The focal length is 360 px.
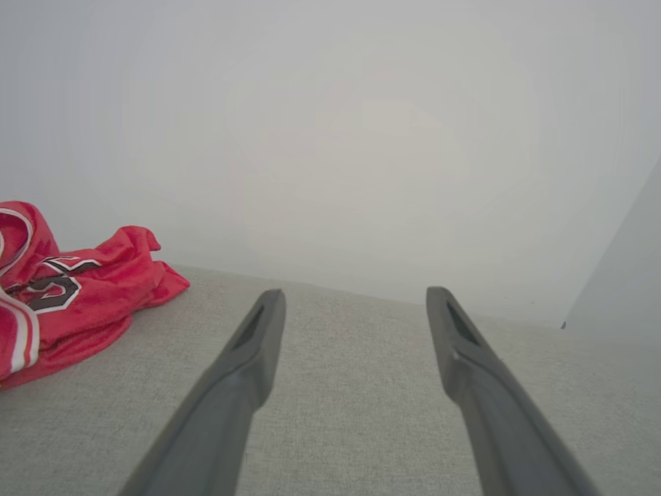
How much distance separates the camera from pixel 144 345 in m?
0.325

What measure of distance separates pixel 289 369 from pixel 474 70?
50.5 centimetres

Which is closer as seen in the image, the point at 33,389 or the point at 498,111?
the point at 33,389

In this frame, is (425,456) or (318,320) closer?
(425,456)

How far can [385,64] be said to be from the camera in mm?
519

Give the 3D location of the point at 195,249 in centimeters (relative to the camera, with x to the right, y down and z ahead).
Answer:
(-23.0, 0.3, 63.8)

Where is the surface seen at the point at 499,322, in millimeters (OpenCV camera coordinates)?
(222, 98, 454)

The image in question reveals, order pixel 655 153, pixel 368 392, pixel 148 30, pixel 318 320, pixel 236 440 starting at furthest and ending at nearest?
pixel 655 153, pixel 148 30, pixel 318 320, pixel 368 392, pixel 236 440

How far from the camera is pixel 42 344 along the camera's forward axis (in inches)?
10.81

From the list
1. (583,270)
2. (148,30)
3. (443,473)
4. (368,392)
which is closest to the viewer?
(443,473)

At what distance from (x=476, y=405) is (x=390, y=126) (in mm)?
543

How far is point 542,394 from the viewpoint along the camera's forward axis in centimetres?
33.2

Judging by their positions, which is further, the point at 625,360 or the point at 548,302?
the point at 548,302

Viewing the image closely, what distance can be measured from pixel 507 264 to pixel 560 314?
20.5 centimetres

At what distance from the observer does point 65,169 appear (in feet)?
1.879

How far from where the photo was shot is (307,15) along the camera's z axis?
49.0 centimetres

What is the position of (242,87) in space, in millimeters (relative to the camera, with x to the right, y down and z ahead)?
(-127, -234, 527)

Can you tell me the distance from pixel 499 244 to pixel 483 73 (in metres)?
0.309

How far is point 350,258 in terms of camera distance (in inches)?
25.87

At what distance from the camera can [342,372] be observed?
323 mm

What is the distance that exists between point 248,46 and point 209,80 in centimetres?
7.4

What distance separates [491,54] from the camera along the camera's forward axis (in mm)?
517

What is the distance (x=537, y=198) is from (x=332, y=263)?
39.6 cm
